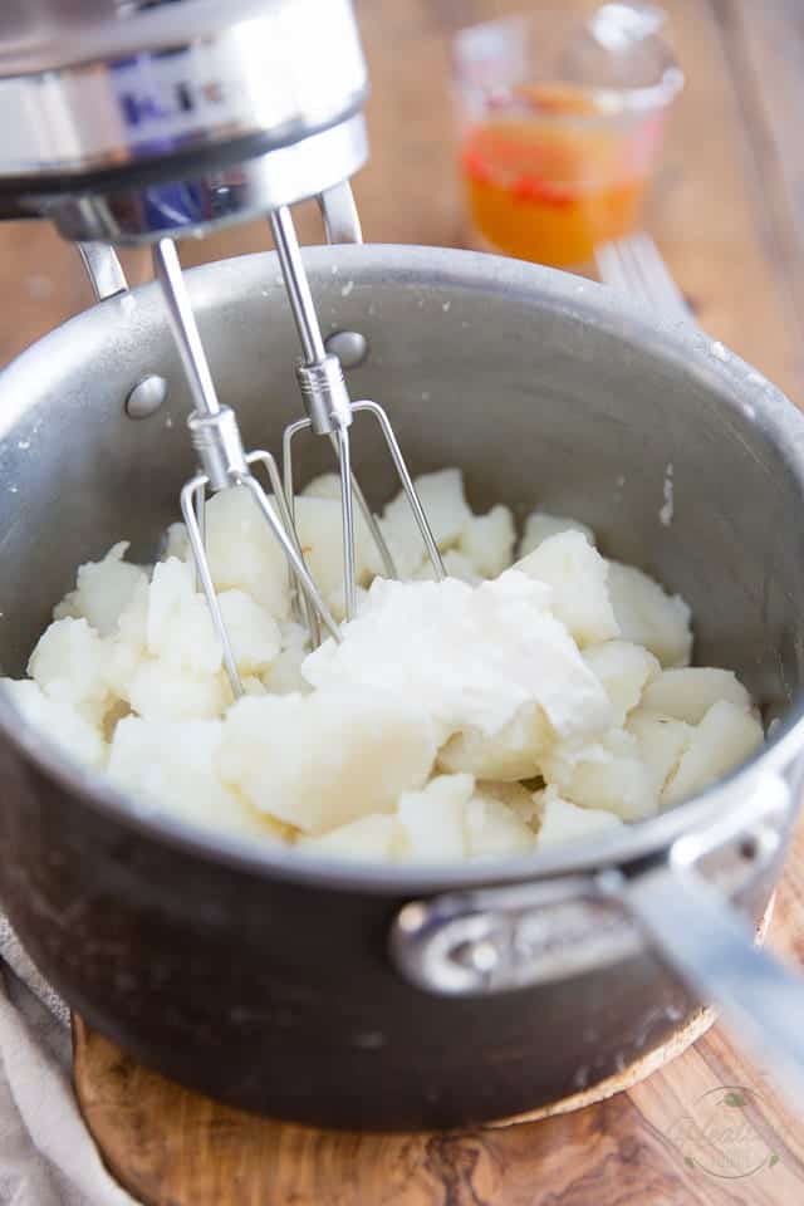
> How wide should I open the fingers to get around the orange liquid?
about 7.7 cm
> Length of the boiled potato chunk at 327,753?
about 5.8 cm
> I need to know which is nearer the camera, the orange liquid or the boiled potato chunk at 327,753.
the boiled potato chunk
> Please estimate how far the beater shaft at 225,461 lies from the boiled potato chunk at 327,753.
about 8.4 cm
